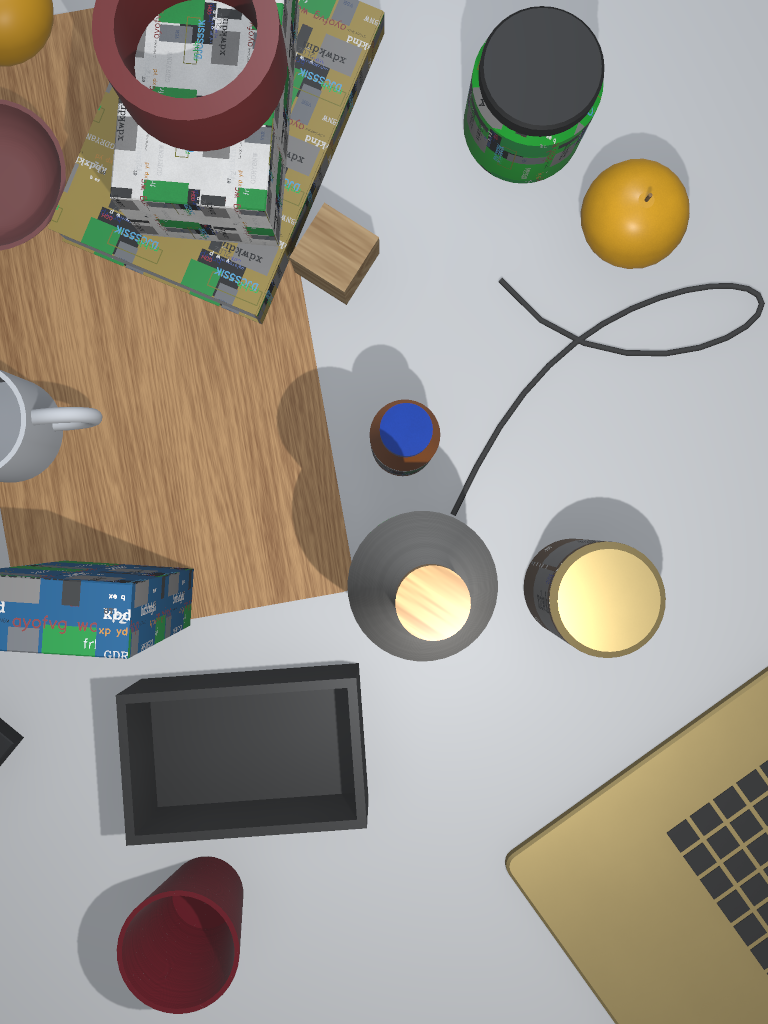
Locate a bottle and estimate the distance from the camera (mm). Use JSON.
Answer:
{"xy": [404, 437], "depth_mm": 610}

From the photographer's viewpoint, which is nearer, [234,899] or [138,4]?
[138,4]

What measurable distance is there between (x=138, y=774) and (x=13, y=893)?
0.463ft

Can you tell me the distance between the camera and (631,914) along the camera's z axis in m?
0.72

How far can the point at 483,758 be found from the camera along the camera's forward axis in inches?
28.72

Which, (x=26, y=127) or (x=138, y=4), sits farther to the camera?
(x=26, y=127)

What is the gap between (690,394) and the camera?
0.73m

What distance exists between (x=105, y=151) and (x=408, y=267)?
8.30 inches

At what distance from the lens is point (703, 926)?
71.6cm

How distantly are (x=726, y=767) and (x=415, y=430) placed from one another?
0.32m

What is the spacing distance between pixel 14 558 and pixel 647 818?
0.46 metres

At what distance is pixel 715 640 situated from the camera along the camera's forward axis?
0.73 metres

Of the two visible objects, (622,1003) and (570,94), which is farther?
(622,1003)

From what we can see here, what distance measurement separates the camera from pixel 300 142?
2.298 ft

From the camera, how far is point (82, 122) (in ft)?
2.40

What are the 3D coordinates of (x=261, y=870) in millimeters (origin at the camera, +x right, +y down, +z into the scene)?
(-83, 242, 729)

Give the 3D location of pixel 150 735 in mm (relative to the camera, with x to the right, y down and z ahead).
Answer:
(-156, 149, 720)

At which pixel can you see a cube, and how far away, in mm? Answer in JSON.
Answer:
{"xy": [335, 253], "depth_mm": 690}

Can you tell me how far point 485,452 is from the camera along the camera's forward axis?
0.73m
